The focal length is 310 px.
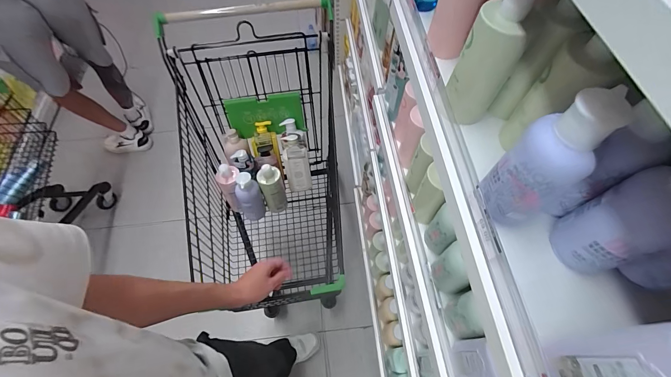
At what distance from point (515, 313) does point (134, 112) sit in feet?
6.202

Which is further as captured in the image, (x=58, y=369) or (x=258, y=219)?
(x=258, y=219)

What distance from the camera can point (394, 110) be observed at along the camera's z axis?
0.856 meters

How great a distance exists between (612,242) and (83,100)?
1928 mm

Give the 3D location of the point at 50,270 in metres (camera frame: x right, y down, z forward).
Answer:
(-0.304, 0.088, 0.331)

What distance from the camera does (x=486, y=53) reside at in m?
0.432

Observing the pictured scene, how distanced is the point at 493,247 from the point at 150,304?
49.3cm

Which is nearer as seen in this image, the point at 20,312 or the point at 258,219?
the point at 20,312

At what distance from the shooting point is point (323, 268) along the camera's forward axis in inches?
40.06

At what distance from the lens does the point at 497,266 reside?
1.392 ft

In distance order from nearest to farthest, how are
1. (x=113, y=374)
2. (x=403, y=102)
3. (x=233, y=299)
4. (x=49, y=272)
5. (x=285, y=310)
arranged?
(x=113, y=374) < (x=49, y=272) < (x=233, y=299) < (x=403, y=102) < (x=285, y=310)

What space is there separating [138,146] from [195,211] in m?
1.170

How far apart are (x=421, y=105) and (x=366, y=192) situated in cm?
58.9

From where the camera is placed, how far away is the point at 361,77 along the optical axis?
56.50 inches

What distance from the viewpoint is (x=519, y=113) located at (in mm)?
489

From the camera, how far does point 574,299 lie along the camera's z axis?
0.453 meters

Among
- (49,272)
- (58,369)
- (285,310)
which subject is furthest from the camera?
(285,310)

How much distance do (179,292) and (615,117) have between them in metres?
0.583

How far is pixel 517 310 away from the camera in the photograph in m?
0.399

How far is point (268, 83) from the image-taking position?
99.9 cm

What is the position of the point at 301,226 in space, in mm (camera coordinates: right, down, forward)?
(-121, 134, 1101)

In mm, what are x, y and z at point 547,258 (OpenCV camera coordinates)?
(320, 106, 469)

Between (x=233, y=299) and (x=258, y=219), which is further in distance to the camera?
(x=258, y=219)
